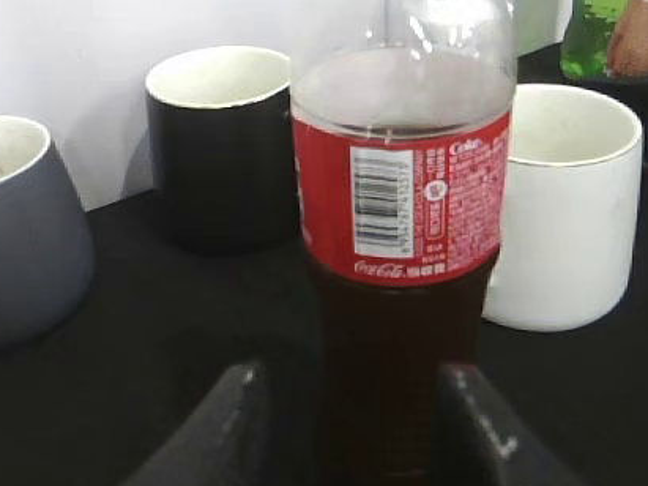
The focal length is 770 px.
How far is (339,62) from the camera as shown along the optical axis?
0.186 meters

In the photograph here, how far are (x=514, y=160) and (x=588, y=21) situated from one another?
0.278 meters

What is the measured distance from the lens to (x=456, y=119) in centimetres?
18.6

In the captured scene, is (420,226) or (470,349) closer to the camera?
(420,226)

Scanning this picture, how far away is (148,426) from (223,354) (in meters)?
0.047

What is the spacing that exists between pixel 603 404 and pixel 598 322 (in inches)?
1.98

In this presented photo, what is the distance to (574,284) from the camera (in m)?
0.335

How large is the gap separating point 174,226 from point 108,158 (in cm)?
7.1

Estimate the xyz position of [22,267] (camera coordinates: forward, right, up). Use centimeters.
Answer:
(33.8, -13.0, -1.0)

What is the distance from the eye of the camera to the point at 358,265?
0.209 meters

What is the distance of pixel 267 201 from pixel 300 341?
0.085 m

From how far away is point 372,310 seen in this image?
218 mm

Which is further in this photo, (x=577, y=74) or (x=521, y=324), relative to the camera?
(x=577, y=74)

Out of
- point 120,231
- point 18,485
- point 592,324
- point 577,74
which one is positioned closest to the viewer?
point 18,485

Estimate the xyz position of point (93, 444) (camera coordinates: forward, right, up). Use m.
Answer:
(0.308, -0.090, -0.078)

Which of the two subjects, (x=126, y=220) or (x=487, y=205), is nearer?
(x=487, y=205)

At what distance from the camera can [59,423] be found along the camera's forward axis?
0.318 metres

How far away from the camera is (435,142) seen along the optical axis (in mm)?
185

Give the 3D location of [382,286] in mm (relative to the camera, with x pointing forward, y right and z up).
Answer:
(210, 16, -12)

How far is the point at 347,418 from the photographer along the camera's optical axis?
25.4 cm

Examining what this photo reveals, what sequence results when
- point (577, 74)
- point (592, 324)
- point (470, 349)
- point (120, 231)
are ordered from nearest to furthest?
1. point (470, 349)
2. point (592, 324)
3. point (120, 231)
4. point (577, 74)

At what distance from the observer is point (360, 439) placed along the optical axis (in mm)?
253

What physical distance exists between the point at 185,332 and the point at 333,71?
7.95 inches
